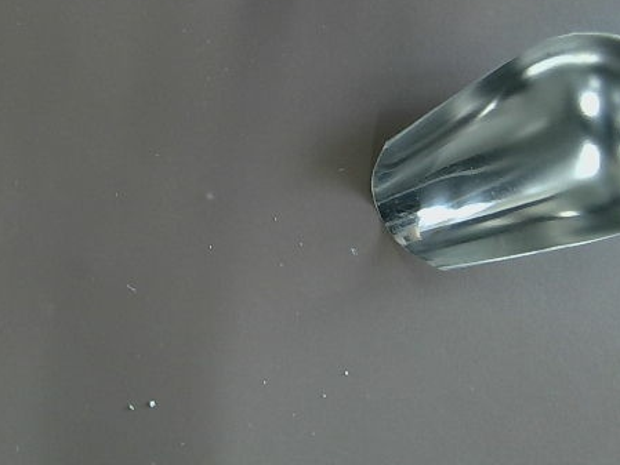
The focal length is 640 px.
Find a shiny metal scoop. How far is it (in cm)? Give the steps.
Location: (551, 152)
Edge pixels: (510, 62), (549, 248)
Span in the image = sqrt((549 - 510)^2 + (248 - 62)^2) = 190 px
Actual span: about 9.4 cm
Distance from the camera = focal length * actual span / span in the image = 640 * 9.4 / 190 = 31.7 cm
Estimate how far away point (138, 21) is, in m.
0.35
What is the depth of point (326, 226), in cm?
33.9
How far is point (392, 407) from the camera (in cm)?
33.2
